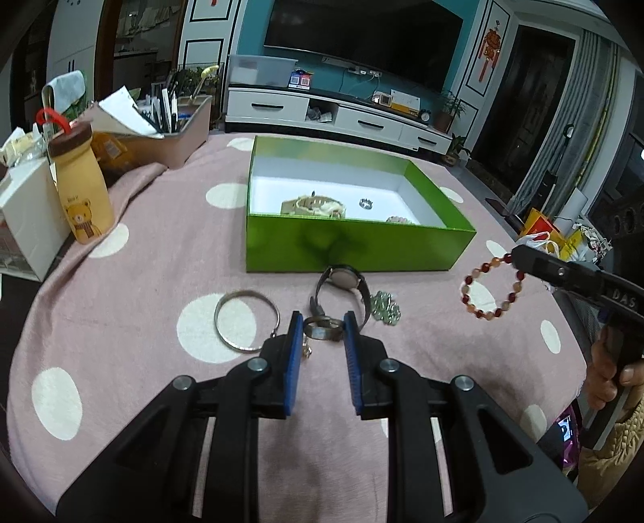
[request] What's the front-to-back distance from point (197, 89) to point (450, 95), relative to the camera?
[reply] approximately 153.1 centimetres
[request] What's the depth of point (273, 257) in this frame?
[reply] approximately 23.7 centimetres
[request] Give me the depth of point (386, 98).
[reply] approximately 186.0 centimetres
